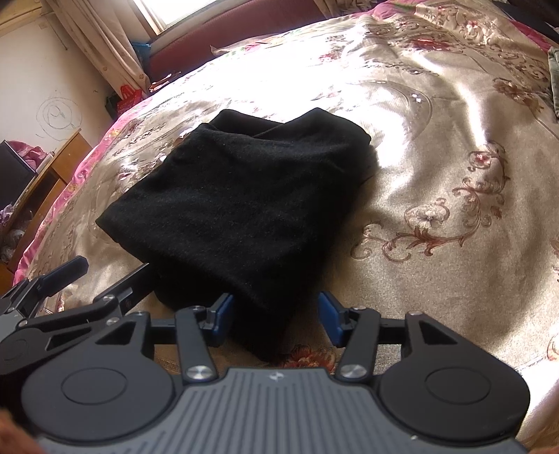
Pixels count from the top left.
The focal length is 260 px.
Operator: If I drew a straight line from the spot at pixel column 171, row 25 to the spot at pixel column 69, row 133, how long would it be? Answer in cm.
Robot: 136.3 cm
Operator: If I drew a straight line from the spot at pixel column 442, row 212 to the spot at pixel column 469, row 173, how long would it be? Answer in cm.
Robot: 5.8 cm
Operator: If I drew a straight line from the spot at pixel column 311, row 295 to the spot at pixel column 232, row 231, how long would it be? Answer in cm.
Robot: 7.4 cm
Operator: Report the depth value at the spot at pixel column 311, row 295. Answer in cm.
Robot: 18.6 cm
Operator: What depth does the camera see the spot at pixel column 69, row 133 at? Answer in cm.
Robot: 158.3 cm
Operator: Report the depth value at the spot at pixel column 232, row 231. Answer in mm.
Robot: 185 mm
